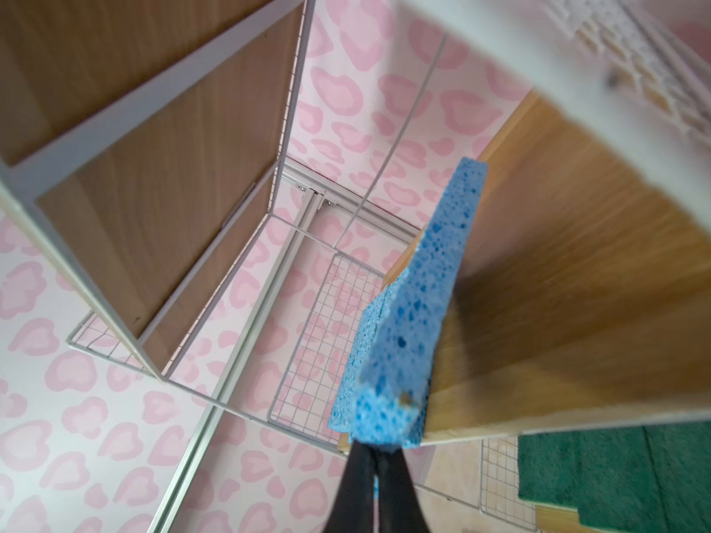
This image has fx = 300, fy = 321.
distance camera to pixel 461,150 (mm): 371
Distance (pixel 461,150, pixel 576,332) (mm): 332
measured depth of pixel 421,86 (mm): 317
